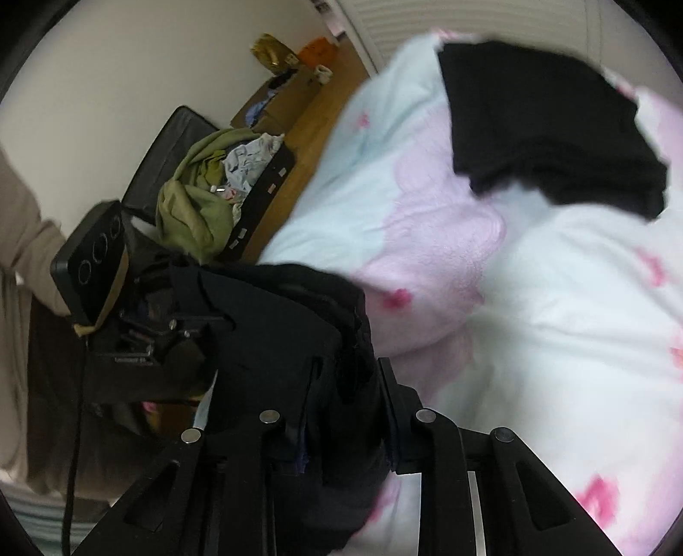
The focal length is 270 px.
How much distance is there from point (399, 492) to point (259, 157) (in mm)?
1218

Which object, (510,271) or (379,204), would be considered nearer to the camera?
(510,271)

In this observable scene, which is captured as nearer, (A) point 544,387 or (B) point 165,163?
(A) point 544,387

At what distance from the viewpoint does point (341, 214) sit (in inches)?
11.37

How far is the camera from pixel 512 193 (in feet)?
0.646

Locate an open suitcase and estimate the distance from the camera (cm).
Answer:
[265, 183], 109.5 cm

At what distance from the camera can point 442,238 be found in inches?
8.92

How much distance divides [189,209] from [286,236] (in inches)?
37.35

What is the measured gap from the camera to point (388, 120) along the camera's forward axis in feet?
1.023

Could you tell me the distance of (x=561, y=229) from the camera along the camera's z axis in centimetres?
17.0

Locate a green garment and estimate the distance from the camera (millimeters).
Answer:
(192, 201), 1028 millimeters

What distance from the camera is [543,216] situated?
0.181 metres

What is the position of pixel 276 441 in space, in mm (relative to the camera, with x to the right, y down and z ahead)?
(-19, 46, 64)

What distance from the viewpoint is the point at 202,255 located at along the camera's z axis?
101.7 centimetres

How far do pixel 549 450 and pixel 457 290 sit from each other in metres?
0.157

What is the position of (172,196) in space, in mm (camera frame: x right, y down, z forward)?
(-764, -380, 988)

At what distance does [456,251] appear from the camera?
217mm

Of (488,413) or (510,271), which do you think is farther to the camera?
(510,271)

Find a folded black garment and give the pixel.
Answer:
[553,127]

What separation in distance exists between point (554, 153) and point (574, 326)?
137 millimetres
